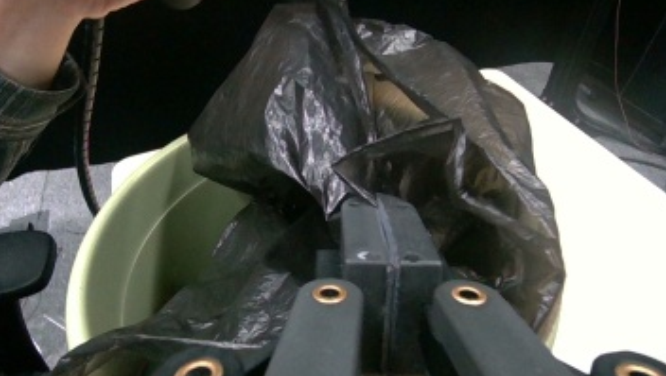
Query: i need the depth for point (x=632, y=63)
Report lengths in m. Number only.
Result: 1.41
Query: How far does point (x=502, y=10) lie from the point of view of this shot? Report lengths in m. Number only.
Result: 1.37
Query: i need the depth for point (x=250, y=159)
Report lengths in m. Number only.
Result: 0.16
